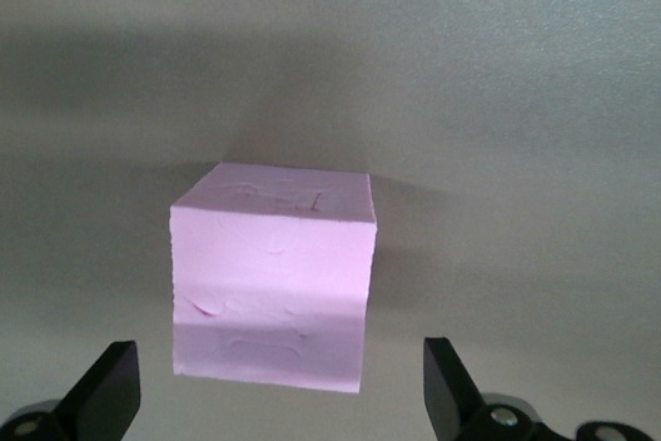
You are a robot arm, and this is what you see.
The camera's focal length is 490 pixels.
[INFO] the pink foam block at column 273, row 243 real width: 2.4 in
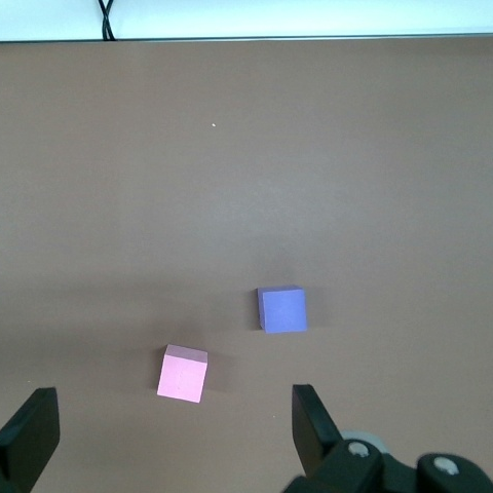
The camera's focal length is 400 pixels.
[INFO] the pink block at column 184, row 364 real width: 2.4 in
